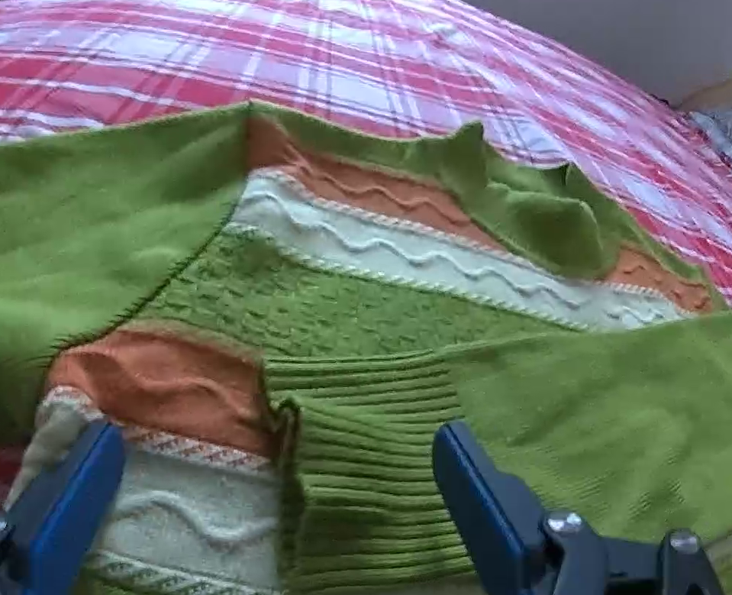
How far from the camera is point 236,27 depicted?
0.355 meters

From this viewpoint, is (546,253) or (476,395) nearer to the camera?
(476,395)

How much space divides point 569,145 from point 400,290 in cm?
33.7

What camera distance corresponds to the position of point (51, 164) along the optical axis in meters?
0.155

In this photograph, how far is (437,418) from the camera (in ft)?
0.456

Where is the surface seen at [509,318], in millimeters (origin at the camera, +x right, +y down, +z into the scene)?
(61, 9, 191)

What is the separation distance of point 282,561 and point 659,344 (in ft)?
0.672

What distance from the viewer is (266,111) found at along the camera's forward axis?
0.207m

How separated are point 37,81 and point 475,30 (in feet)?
2.363

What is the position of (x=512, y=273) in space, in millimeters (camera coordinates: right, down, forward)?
(71, -12, 217)

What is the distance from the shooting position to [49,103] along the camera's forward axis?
7.54 inches

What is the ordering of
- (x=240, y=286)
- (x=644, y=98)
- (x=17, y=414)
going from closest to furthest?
(x=17, y=414) → (x=240, y=286) → (x=644, y=98)

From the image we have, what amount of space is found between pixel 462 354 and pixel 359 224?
7.3 centimetres

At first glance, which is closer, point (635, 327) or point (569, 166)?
point (635, 327)

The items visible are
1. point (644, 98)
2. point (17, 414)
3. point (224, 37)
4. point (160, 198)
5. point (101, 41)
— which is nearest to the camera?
point (17, 414)

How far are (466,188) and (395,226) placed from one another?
0.070m

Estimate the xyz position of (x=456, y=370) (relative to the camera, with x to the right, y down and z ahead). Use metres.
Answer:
(0.031, 0.024, 0.155)

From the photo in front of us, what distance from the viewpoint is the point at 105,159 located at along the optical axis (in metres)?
0.170

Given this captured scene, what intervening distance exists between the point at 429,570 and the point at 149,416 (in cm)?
8.2

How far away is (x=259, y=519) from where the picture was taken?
0.103m

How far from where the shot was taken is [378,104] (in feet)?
1.026

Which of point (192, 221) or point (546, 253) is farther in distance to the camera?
point (546, 253)

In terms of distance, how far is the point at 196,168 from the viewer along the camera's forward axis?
18.4 cm
